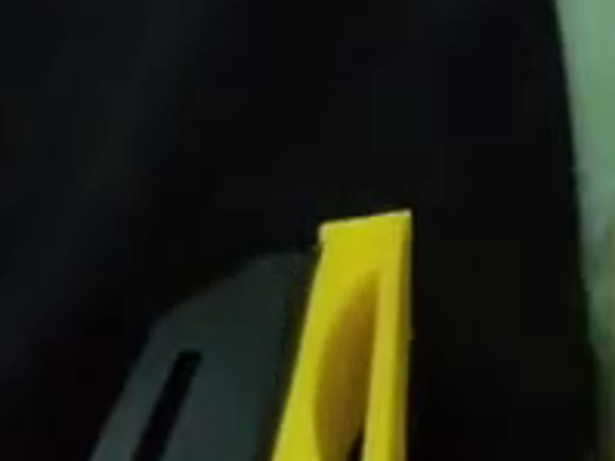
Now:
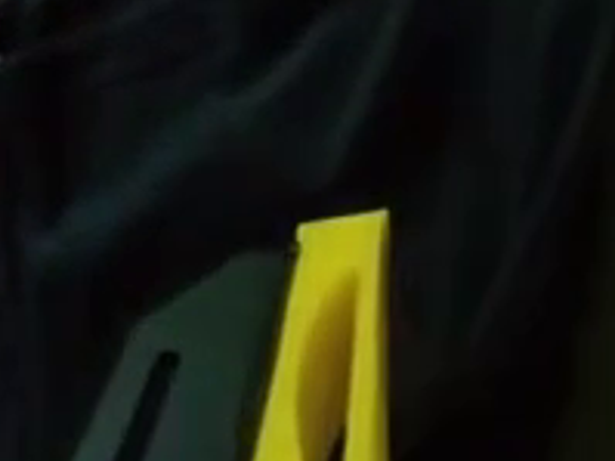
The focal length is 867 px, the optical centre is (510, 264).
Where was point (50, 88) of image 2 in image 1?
out of view
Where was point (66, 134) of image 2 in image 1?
out of view
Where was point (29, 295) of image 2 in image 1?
out of view
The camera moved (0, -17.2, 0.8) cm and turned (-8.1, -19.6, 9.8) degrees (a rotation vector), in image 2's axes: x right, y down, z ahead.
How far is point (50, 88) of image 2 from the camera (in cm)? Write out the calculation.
In image 1: out of view, so can't triangulate
Depth by eye ≈ 31.5 cm
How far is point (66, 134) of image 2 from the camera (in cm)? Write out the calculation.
In image 1: out of view, so can't triangulate
Depth by eye ≈ 31.2 cm
